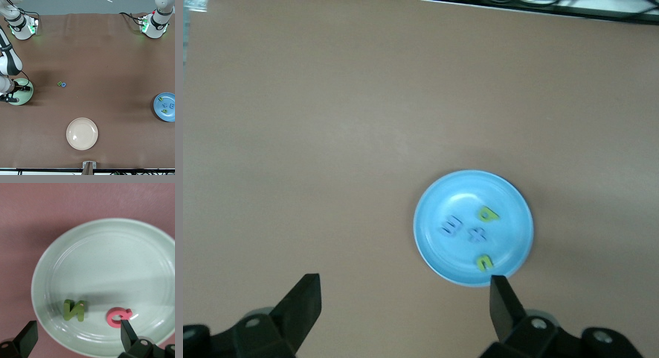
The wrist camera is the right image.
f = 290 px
In this image, is the blue plate at (443, 260) less than 20 inches from the tips of the fingers?
yes
